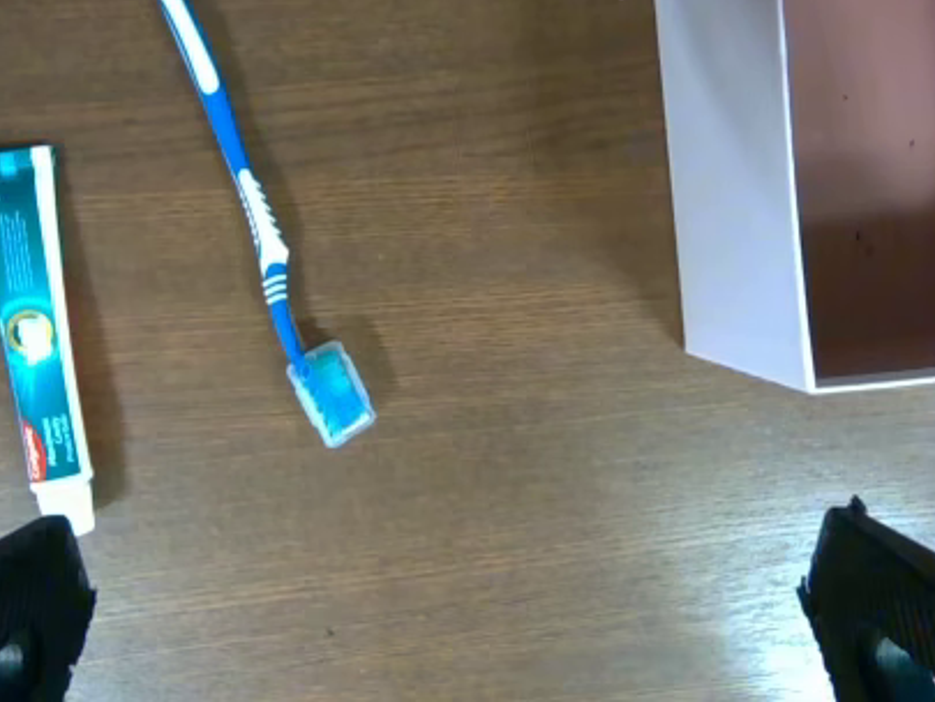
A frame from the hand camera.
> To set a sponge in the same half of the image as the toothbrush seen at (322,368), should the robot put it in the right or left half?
left
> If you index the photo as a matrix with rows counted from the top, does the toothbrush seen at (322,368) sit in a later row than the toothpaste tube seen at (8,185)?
yes
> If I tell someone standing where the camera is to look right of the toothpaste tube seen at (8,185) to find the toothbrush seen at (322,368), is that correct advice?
yes
